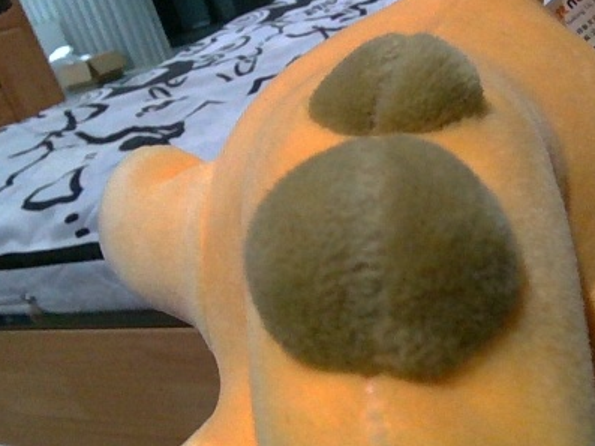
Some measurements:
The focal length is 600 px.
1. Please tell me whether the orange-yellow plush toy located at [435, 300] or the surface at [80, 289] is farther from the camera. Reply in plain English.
The surface at [80, 289] is deeper.
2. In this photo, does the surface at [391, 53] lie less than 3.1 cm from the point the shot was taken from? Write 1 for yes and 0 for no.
0
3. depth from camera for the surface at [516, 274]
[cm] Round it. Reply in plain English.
I'd say 6 cm.
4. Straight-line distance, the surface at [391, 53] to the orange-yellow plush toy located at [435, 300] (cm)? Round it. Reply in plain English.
It comes to 3 cm.
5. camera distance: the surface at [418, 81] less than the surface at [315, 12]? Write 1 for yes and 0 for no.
1
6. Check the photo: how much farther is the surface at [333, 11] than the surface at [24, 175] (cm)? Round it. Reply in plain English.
It's 51 cm farther away.
